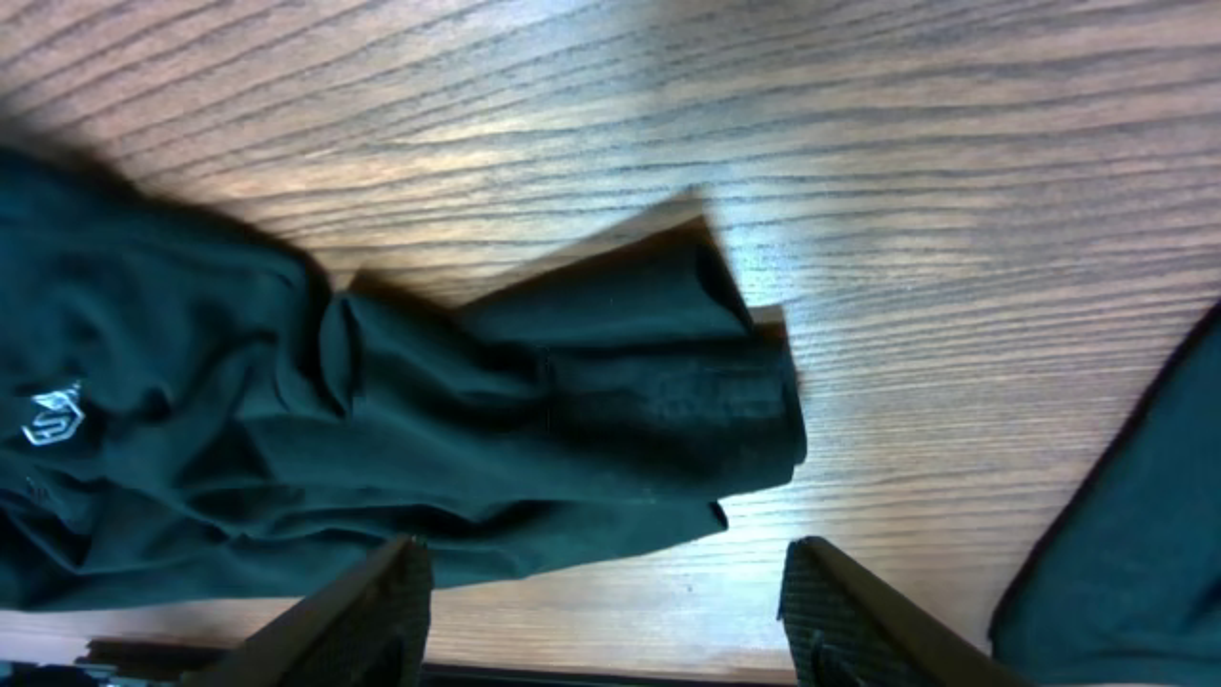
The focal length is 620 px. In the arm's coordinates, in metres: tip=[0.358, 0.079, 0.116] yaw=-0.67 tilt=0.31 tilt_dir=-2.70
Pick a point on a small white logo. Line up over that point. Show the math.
Small white logo: pixel (52, 428)
Going straight down, the gripper lands at: (663, 199)
Gap right in the image ≈ -0.244 m
Gap up in the image ≈ -0.104 m
Image right, in the arm's axes = (cos(yaw), sin(yaw)) = (cos(-0.67), sin(-0.67)) = (0.784, -0.621)
Image up, in the arm's axes = (-sin(yaw), cos(yaw)) = (0.621, 0.784)
Move = gap right × image right + gap up × image up = -0.244 × (0.784, -0.621) + (-0.104) × (0.621, 0.784) = (-0.256, 0.070) m
Target = tip + move = (0.358, 0.079) + (-0.256, 0.070) = (0.102, 0.149) m
Distance to move = √((-0.256)² + 0.070²) = 0.265 m
Lined up before the move (within 0.02 m)? 0.265 ≥ 0.02, so no
